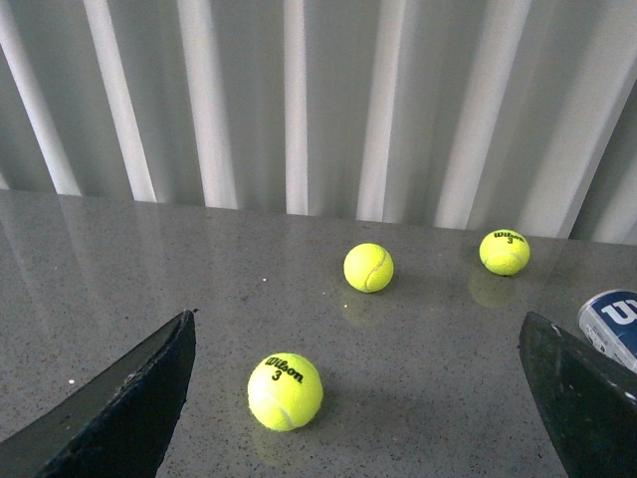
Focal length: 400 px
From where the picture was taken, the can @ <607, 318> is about 366 mm away.
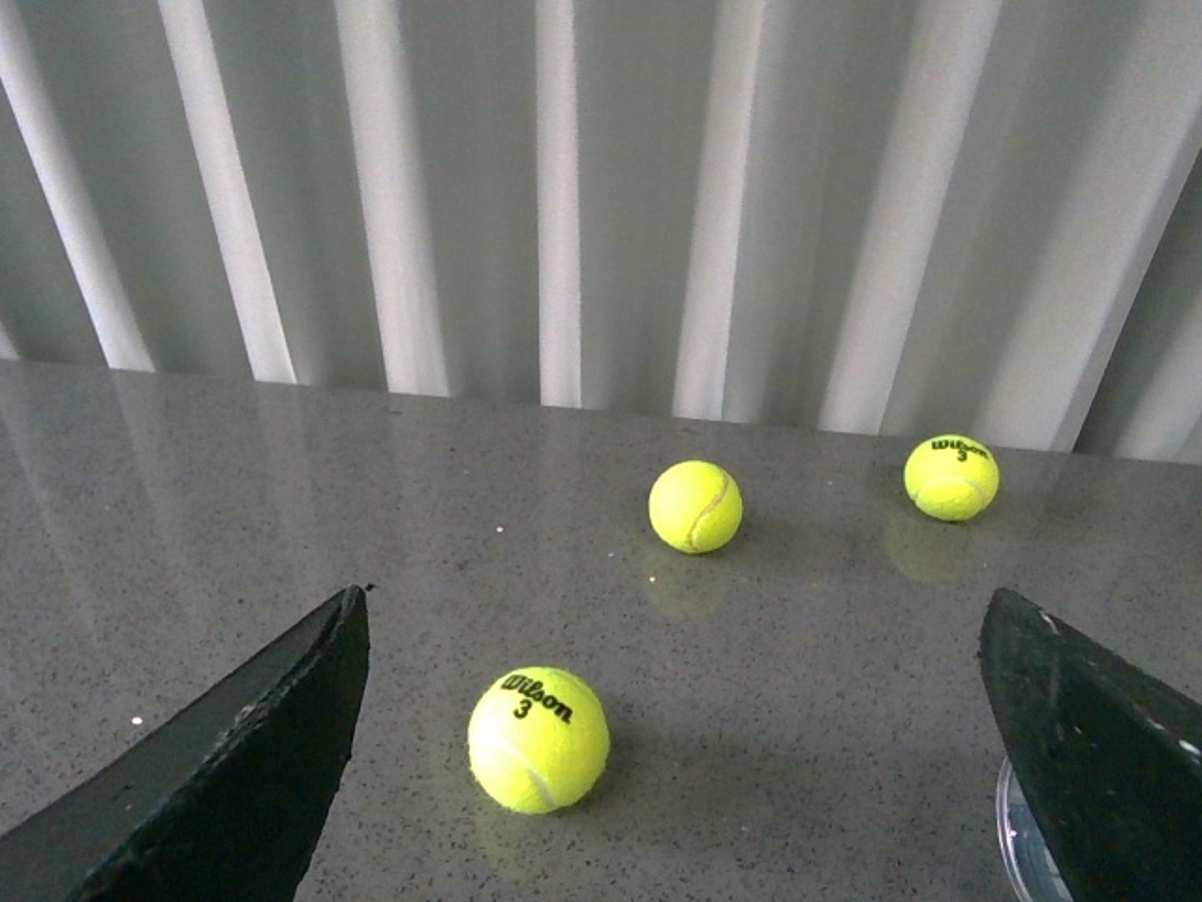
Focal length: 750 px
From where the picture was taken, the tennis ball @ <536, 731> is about 341 mm away.
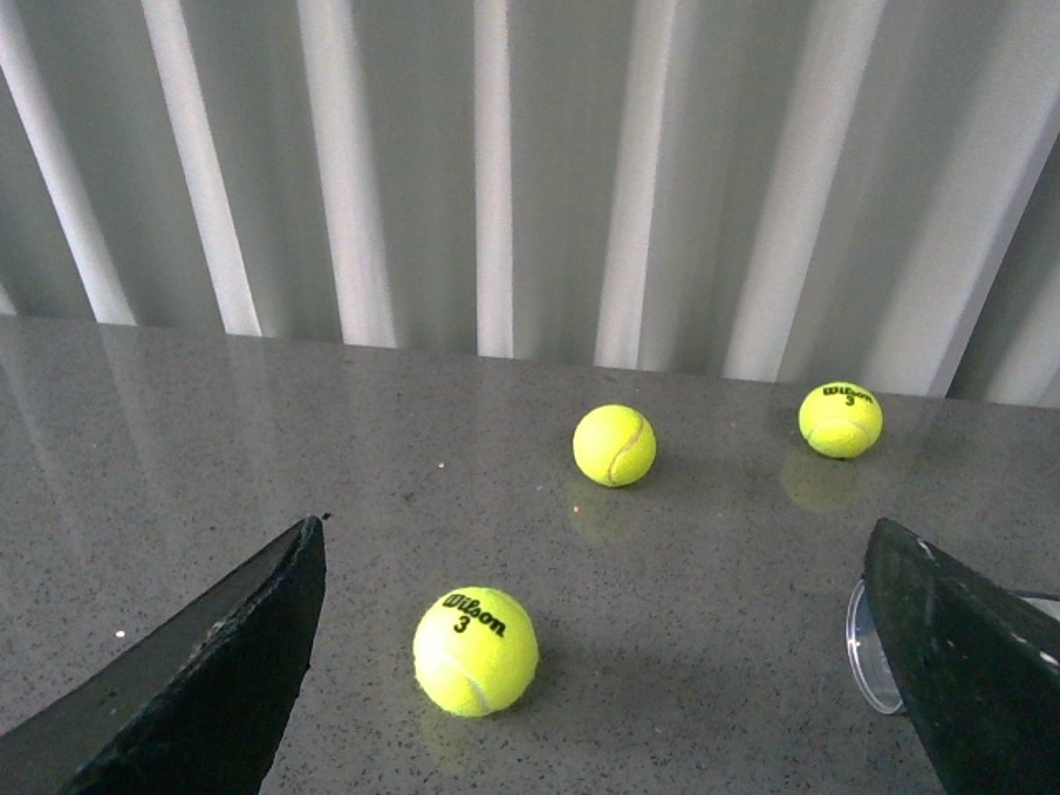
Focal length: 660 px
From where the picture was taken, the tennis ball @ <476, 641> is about 342 mm away.
